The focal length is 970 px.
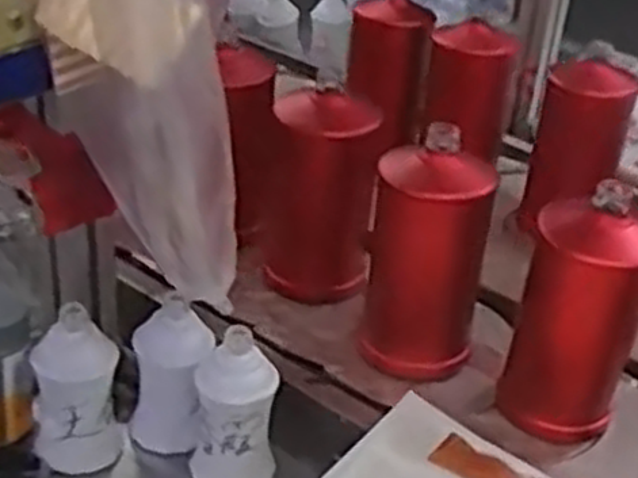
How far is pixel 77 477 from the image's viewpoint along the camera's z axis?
2.220ft

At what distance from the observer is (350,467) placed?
1.969ft

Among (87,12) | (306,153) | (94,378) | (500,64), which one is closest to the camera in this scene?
(87,12)

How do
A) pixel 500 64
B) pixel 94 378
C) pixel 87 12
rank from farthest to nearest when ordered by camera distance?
pixel 500 64 → pixel 94 378 → pixel 87 12

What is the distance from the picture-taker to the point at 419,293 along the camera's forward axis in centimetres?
70.3

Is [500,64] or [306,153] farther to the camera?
[500,64]

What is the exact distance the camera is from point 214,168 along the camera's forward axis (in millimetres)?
585

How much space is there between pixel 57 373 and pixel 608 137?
578 mm

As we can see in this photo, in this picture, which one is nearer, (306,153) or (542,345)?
(542,345)

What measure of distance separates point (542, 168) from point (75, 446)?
0.550 m

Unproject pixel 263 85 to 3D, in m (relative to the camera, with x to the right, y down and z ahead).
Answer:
(-0.046, -0.128, 0.842)

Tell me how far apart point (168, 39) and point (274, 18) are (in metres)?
0.788

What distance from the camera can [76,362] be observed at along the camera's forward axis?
64.4 centimetres

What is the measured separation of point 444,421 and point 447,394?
0.335 feet

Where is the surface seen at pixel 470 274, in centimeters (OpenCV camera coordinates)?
(11.5, 2.7, 72.7)

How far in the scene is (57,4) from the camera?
549 millimetres

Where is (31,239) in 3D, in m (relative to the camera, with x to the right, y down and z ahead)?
(-0.224, 0.002, 0.775)

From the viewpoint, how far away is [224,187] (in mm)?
590

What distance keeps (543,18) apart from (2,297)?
0.749m

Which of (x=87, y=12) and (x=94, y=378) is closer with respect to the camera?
(x=87, y=12)

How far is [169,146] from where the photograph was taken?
58.3cm

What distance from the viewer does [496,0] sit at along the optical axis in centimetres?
163.0

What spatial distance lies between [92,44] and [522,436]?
16.28 inches
